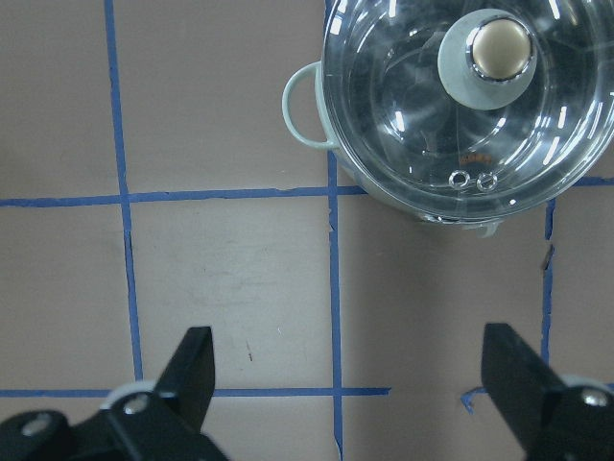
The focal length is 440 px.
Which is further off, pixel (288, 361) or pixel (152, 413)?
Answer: pixel (288, 361)
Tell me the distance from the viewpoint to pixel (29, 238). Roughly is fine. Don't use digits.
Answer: five hundred fifteen millimetres
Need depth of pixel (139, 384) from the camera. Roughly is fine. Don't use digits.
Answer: five hundred twenty millimetres
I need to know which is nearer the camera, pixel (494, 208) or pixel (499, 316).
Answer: pixel (494, 208)
